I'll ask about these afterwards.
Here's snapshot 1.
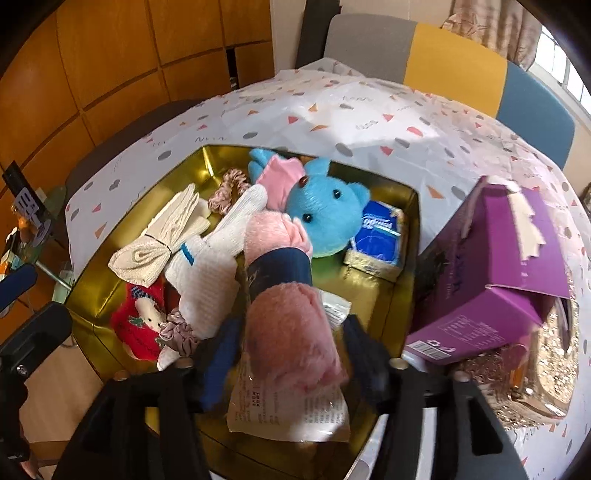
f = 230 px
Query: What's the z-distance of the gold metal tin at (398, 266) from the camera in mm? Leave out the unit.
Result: 180
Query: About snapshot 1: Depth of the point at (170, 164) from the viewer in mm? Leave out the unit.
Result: 346
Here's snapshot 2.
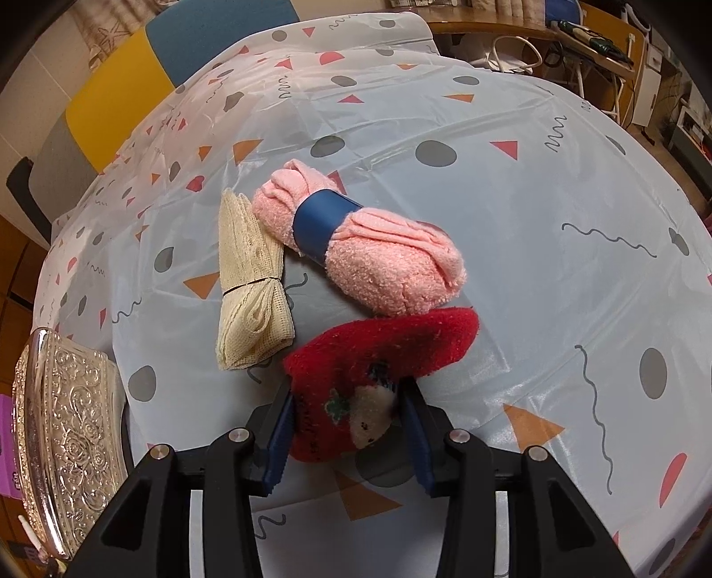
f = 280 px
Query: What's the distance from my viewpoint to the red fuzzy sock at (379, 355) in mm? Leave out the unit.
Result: 96
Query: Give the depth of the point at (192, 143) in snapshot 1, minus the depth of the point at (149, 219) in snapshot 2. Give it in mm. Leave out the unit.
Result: 126
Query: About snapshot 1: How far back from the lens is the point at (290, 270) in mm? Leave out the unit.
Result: 129
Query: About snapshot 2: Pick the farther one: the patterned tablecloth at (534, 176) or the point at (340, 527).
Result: patterned tablecloth at (534, 176)
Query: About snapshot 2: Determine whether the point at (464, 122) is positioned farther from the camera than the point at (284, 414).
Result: Yep
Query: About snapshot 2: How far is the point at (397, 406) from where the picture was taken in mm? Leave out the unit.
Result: 99
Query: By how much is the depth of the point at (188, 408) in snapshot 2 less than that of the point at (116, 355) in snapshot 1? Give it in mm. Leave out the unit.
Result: 24
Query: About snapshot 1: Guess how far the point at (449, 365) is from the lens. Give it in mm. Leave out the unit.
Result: 147
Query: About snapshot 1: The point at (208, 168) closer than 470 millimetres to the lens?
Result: Yep
